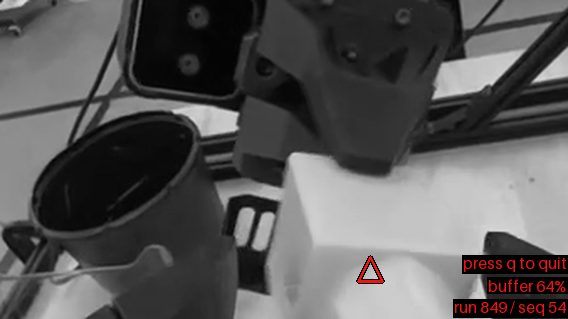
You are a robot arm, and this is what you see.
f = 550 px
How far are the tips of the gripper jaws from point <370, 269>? roughly 0.013 metres
